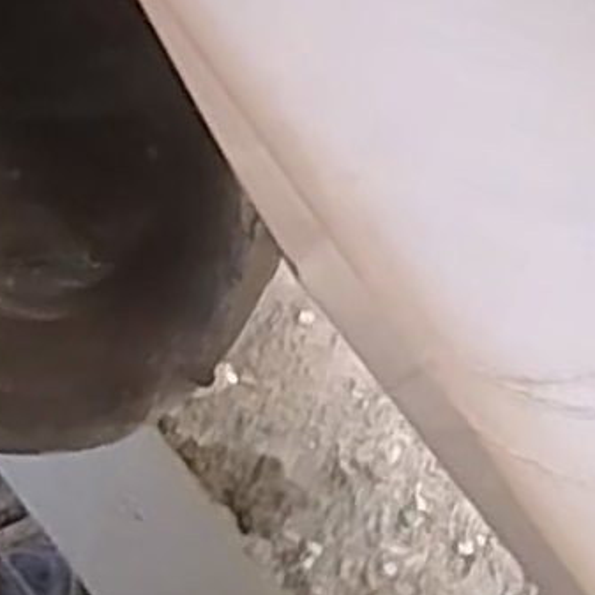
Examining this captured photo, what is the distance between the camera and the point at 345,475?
5.234 feet

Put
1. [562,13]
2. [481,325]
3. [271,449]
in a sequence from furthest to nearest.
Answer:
1. [271,449]
2. [481,325]
3. [562,13]

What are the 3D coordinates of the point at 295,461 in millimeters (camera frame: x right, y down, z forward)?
(-3, 208, 1580)

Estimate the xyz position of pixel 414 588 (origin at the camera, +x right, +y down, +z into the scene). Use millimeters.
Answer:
(144, 361, 1558)

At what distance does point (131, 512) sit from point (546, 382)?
0.60 meters

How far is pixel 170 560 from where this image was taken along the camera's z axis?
80.6 centimetres

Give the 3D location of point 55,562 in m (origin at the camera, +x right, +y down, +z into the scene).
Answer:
(-0.257, 0.281, 1.315)

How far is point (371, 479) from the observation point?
160.4 centimetres

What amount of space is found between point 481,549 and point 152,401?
1.10 metres

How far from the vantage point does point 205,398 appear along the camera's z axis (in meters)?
1.58

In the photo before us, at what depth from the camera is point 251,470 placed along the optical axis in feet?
5.12

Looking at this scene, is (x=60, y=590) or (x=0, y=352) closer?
(x=0, y=352)

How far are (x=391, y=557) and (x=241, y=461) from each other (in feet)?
0.73

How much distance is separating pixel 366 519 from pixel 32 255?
0.99 m

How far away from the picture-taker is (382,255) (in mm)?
269

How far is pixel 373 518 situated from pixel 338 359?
21.0 centimetres

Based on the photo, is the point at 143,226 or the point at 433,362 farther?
the point at 143,226

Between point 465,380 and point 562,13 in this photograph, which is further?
point 465,380

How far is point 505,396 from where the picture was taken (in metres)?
0.26

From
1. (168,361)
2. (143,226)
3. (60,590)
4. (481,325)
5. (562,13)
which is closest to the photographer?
(562,13)

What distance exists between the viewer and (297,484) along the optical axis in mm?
1572

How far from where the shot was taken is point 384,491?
5.252 feet
